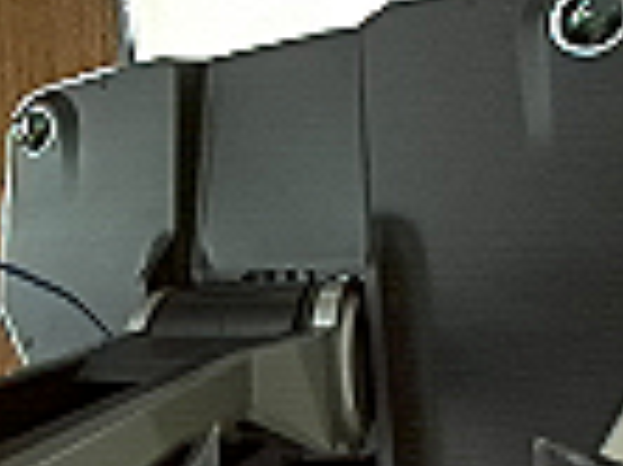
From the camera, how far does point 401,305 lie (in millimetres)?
384

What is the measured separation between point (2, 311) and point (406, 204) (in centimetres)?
43.8

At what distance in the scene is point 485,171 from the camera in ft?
1.28

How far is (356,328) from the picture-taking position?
344mm

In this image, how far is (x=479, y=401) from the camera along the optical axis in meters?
0.36

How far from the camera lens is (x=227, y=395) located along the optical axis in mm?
239

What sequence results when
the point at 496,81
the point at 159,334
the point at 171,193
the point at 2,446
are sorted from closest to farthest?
the point at 2,446 < the point at 159,334 < the point at 496,81 < the point at 171,193

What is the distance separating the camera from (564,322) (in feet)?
1.18

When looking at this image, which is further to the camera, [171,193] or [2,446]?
[171,193]

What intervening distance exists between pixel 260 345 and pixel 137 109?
327 millimetres

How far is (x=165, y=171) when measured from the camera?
499 mm

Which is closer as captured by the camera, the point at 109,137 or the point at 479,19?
the point at 479,19

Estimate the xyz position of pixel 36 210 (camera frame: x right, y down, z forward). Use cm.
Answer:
(-29.4, -2.4, 54.4)

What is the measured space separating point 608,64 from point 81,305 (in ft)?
1.68

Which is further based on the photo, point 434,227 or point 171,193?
point 171,193

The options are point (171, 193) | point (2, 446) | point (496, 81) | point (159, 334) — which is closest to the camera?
point (2, 446)

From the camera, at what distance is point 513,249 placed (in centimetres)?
37.6

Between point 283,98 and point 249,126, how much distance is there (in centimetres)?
4.4

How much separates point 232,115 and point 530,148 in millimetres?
286

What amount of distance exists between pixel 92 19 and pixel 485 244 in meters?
0.78

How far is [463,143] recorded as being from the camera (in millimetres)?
397

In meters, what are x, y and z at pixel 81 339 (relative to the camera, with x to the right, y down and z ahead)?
(-0.231, 0.108, 0.511)

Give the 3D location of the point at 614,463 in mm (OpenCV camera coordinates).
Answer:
(66, 50, 110)
